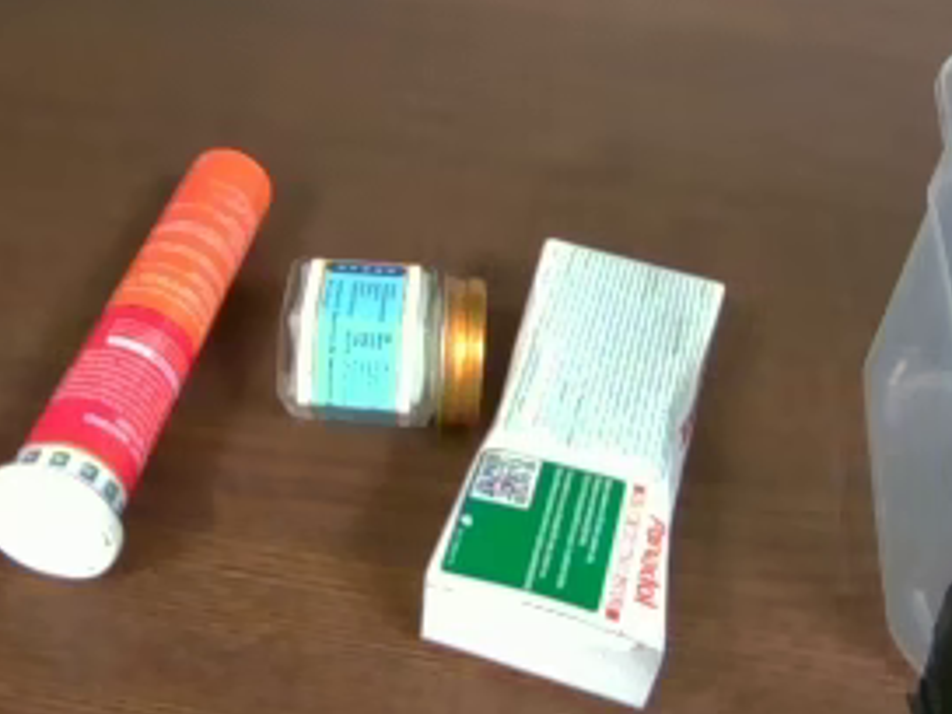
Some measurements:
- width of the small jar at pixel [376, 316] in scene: 5.0 cm
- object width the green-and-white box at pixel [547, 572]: 4.4 cm
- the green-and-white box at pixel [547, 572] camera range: 24.2 cm
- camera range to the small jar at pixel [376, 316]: 28.4 cm
